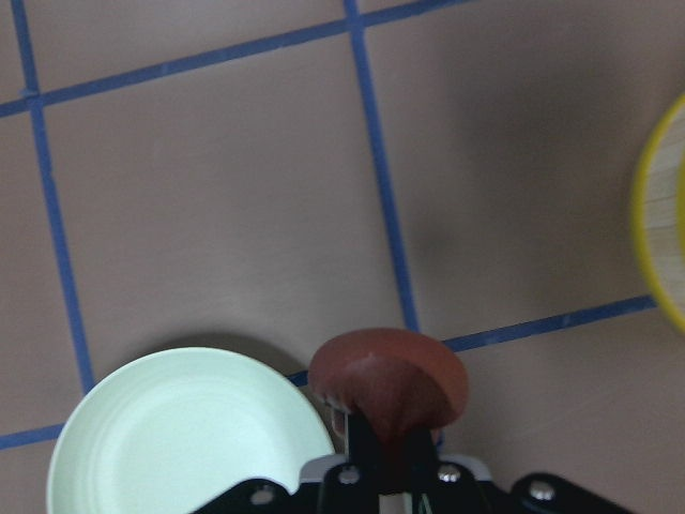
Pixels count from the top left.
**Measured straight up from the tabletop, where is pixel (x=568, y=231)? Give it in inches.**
0 inches

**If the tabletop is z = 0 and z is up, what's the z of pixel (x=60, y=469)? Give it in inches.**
1 inch

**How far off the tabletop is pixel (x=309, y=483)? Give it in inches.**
10 inches

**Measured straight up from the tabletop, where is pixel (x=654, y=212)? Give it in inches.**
1 inch

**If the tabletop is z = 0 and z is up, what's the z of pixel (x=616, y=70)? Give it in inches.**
0 inches

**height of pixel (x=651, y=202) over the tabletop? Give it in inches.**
1 inch

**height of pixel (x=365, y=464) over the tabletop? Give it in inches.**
10 inches

